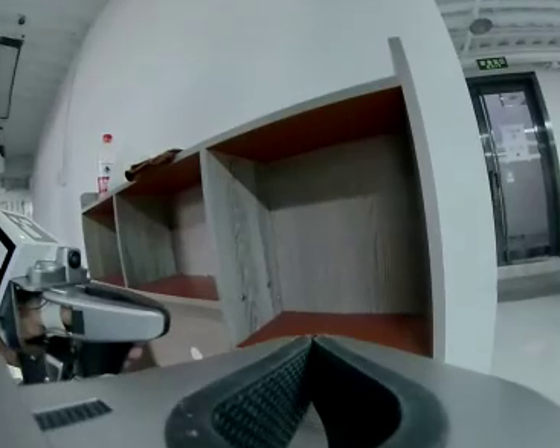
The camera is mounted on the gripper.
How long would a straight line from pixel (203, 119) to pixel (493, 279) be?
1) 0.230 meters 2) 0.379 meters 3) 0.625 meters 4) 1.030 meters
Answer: 3
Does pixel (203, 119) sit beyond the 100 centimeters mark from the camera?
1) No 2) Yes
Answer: 1
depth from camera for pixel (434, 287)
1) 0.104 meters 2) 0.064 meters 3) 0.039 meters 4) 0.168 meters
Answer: 4
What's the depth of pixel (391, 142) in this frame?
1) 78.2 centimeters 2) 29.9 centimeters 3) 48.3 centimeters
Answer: 2
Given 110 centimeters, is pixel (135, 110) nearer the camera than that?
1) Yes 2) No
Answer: 1
